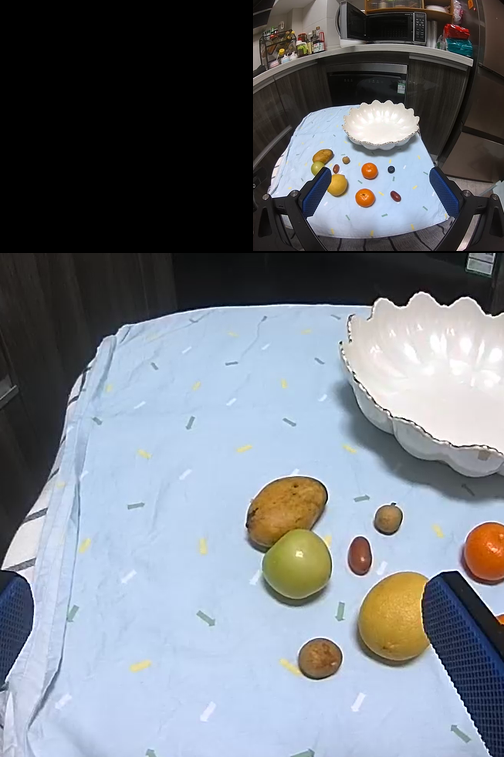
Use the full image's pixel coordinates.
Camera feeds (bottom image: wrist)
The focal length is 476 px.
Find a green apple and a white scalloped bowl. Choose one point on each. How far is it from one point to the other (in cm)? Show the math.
Green apple: pixel (296, 563), depth ≈ 30.3 cm
White scalloped bowl: pixel (472, 382), depth ≈ 49.5 cm
Difference across the image ≈ 28.0 cm
Depth difference = 49.5 - 30.3 = 19.2 cm
Straight-line distance = √(difference across the image² + depth difference²) = √(28.0² + 19.2²) = 34.0 cm
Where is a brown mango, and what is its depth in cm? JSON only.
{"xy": [286, 508], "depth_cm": 34.6}
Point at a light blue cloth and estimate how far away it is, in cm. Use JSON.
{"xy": [202, 687], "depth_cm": 27.6}
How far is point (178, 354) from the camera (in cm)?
56.2
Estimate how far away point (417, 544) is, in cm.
35.1
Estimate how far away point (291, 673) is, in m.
0.280
